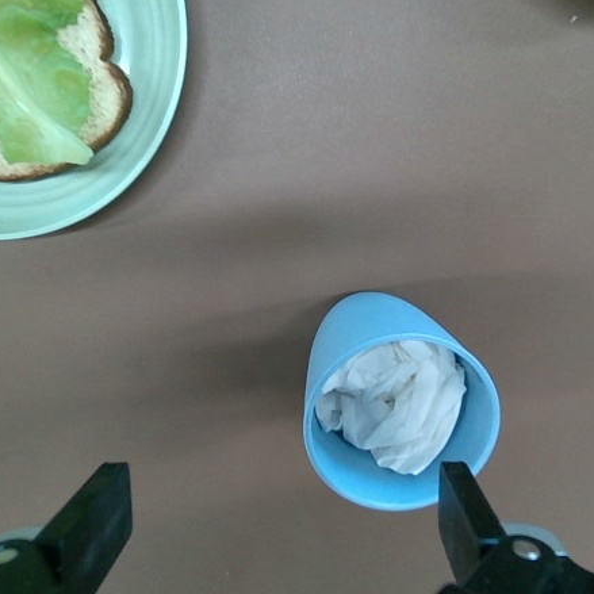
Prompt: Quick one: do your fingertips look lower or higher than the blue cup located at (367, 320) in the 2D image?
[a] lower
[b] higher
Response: [a] lower

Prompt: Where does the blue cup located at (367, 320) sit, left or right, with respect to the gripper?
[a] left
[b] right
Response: [b] right

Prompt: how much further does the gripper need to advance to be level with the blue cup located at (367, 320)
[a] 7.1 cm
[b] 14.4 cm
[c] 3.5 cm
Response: [a] 7.1 cm

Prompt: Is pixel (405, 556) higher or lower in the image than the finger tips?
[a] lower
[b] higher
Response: [a] lower

